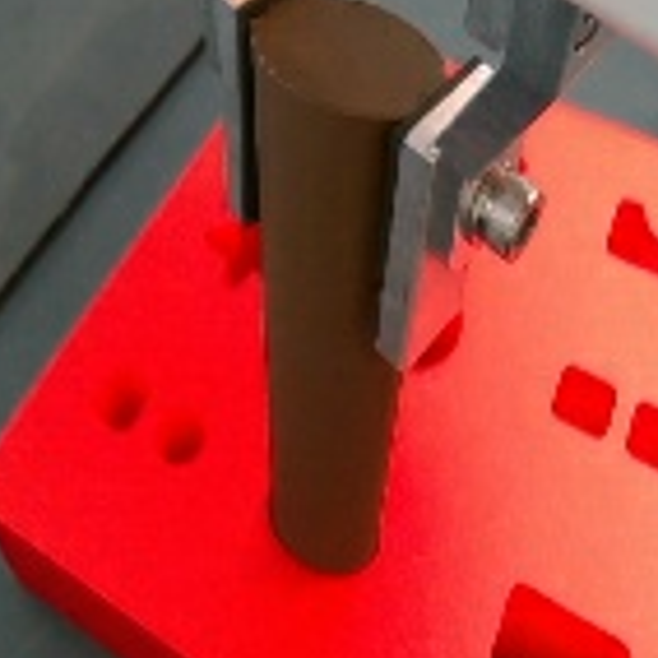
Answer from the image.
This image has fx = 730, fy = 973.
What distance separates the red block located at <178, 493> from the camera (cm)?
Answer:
Approx. 22.9cm.
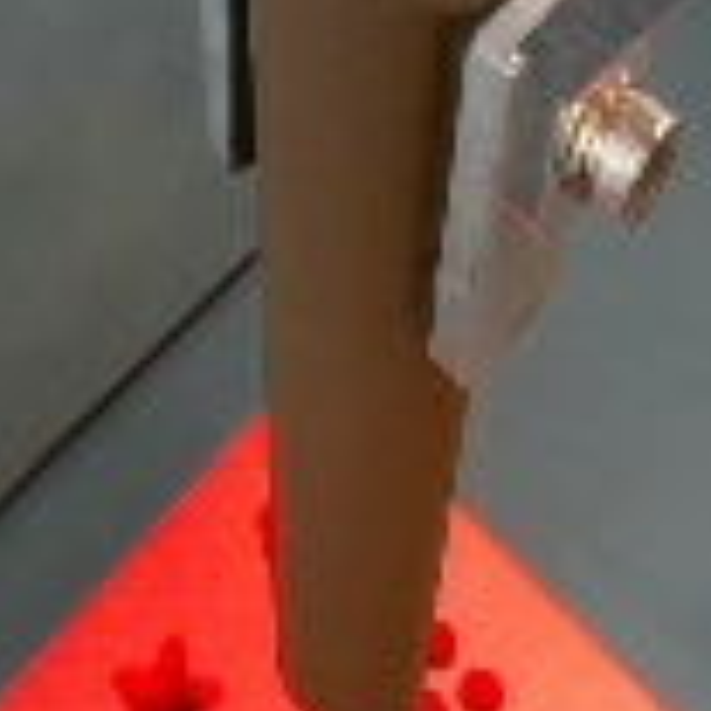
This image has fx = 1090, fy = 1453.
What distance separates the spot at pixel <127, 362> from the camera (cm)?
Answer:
Approx. 47.5cm.
